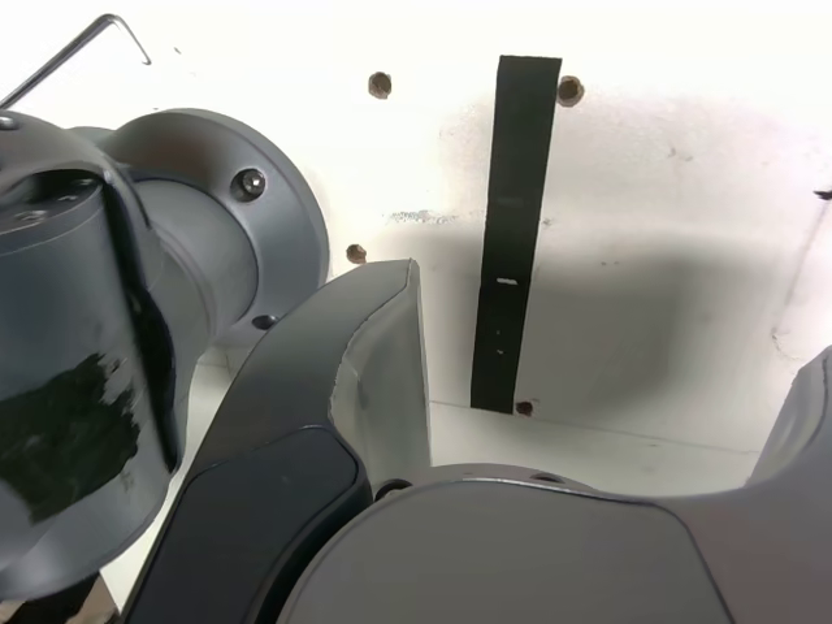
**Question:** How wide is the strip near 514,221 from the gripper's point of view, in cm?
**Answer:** 2.0

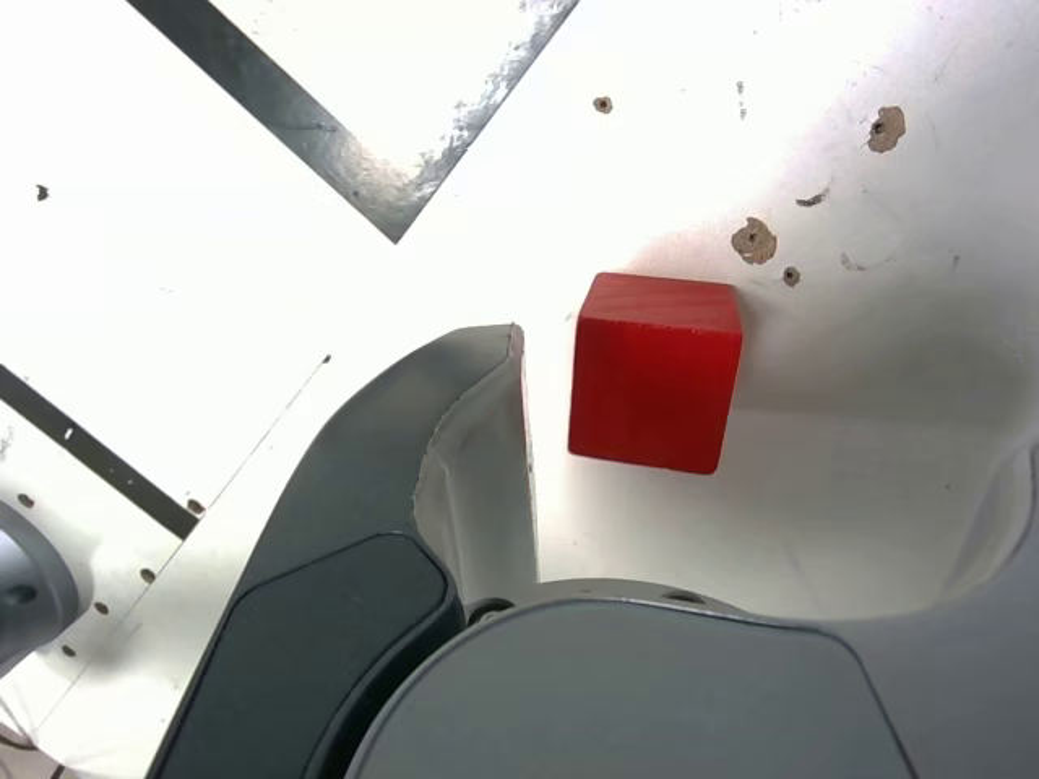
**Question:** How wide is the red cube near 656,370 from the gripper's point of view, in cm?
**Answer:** 3.9

